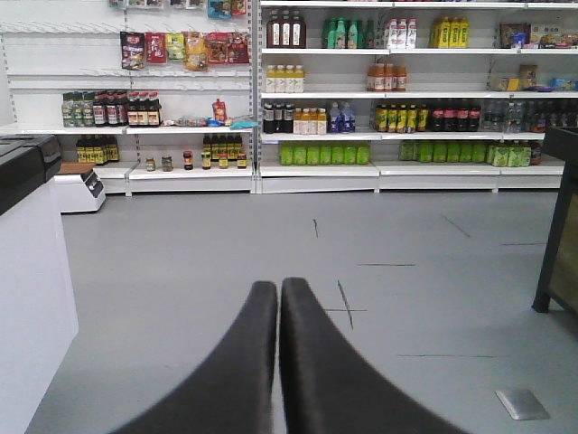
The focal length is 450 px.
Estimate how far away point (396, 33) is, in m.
3.088
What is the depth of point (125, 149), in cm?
347.0
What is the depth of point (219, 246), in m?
2.369
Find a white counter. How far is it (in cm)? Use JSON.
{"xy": [32, 298], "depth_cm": 87.7}
